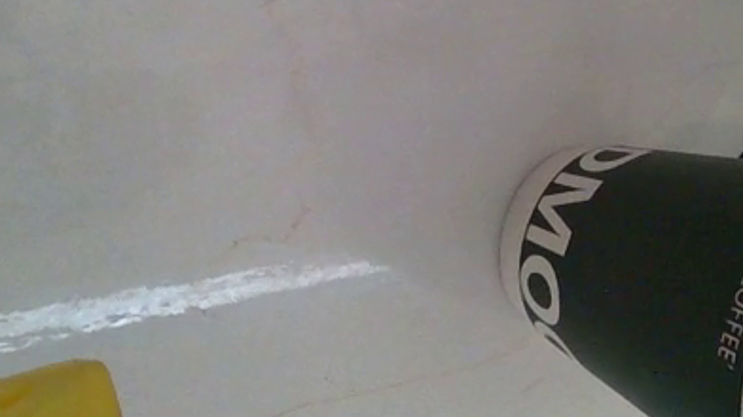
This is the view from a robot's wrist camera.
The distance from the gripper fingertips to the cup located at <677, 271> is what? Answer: About 0.095 meters straight-line.
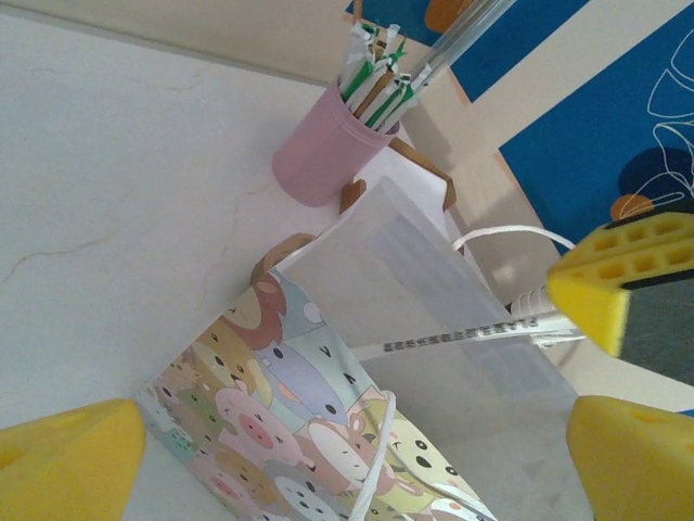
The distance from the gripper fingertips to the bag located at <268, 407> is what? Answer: About 0.149 meters straight-line.
